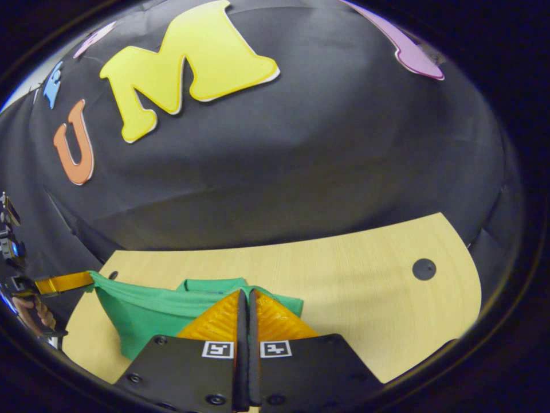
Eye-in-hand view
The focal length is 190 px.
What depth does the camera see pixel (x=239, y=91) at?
Roughly 22.3 centimetres from the viewpoint.
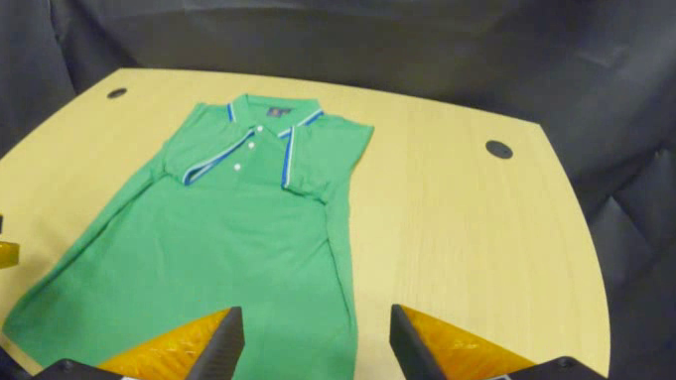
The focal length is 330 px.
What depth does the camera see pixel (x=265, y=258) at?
Roughly 33.3 centimetres from the viewpoint.
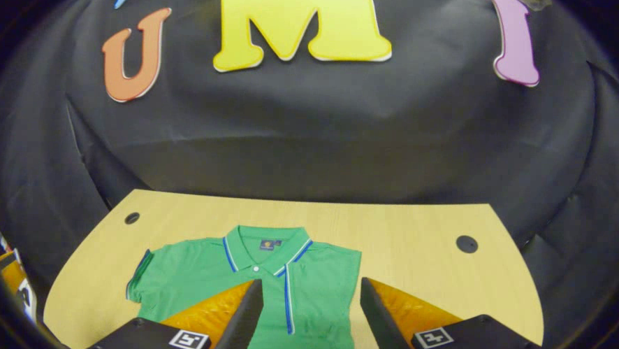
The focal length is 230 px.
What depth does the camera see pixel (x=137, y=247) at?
Roughly 39.3 centimetres from the viewpoint.
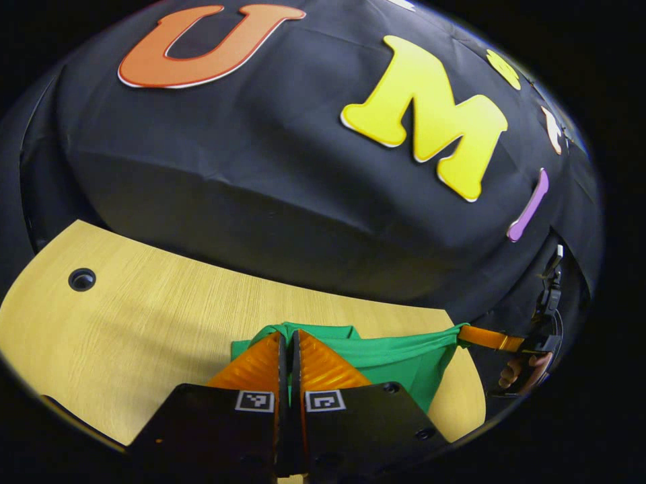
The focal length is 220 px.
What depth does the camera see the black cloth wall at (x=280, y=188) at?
Roughly 31.0 centimetres from the viewpoint.
